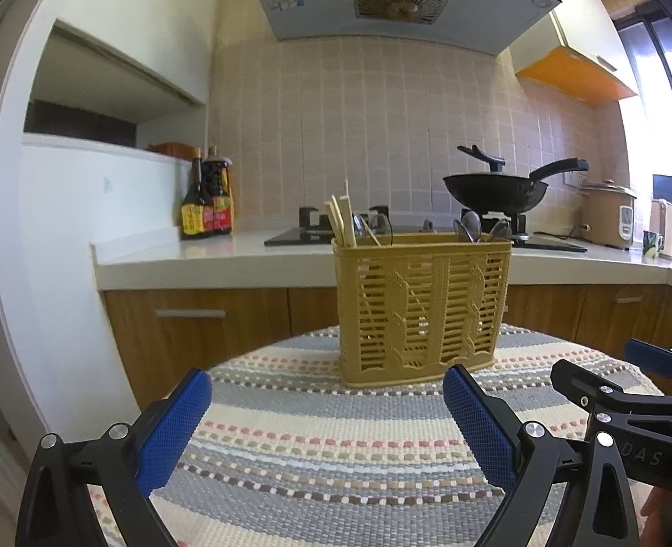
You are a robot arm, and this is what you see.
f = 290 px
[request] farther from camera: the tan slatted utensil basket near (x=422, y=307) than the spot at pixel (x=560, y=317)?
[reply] no
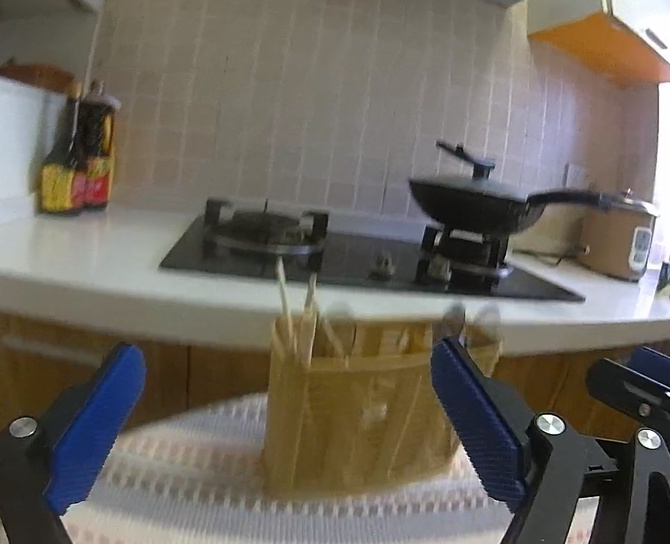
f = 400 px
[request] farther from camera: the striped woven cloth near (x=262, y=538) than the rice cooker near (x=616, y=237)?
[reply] no
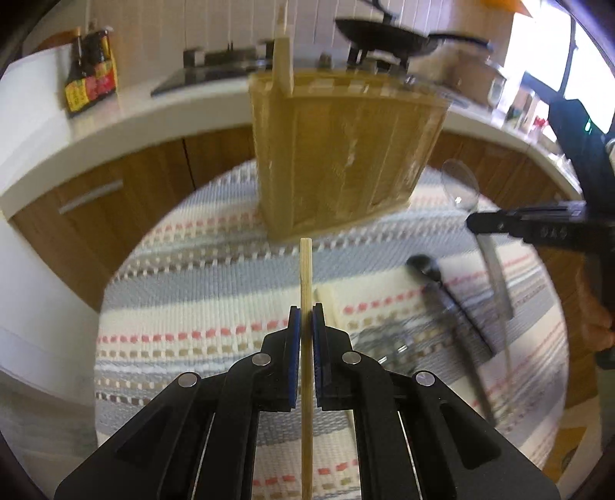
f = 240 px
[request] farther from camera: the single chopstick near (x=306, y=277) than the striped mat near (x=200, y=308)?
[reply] no
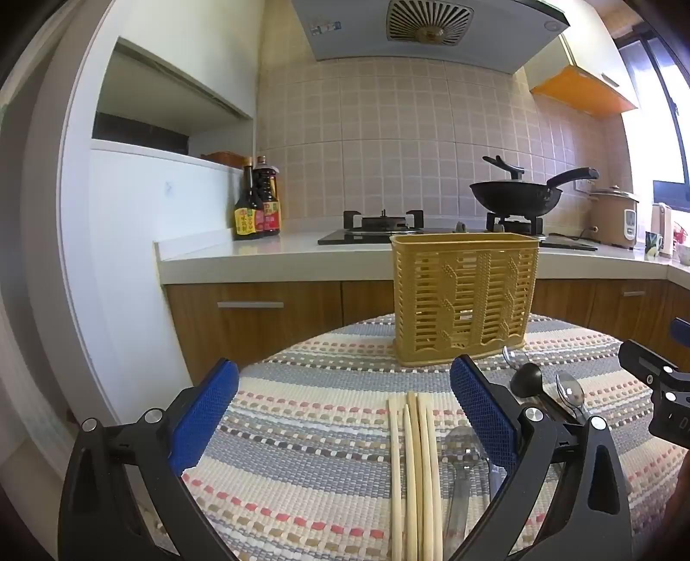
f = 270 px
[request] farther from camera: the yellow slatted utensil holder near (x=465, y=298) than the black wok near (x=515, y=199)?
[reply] no
